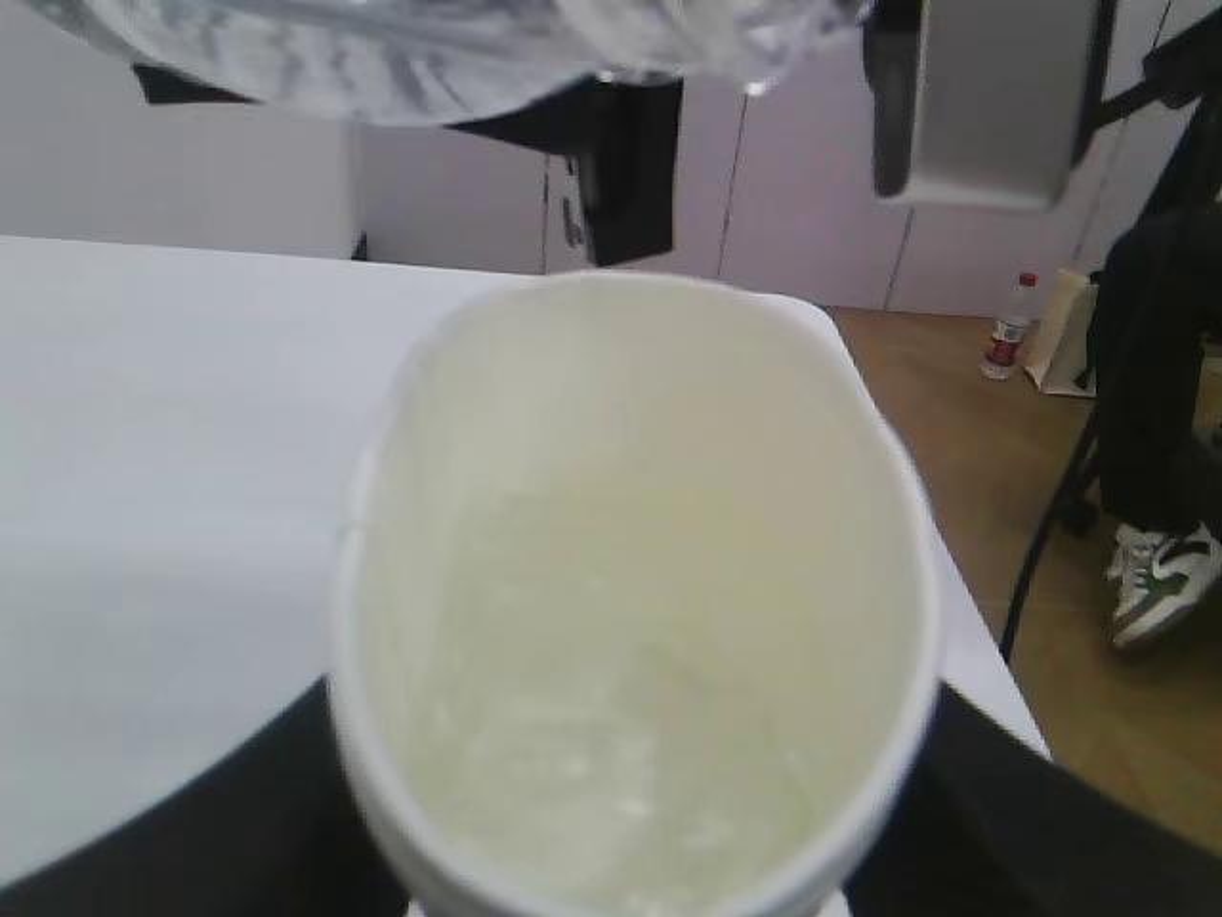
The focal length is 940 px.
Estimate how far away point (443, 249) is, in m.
2.12
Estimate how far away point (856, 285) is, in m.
2.32
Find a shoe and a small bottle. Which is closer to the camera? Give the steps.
Shoe: at (1165, 574), depth ≈ 142.0 cm
Small bottle: at (999, 363), depth ≈ 216.1 cm
Comparison: 142.0 < 216.1
Closer: shoe
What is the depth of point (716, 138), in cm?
207.0
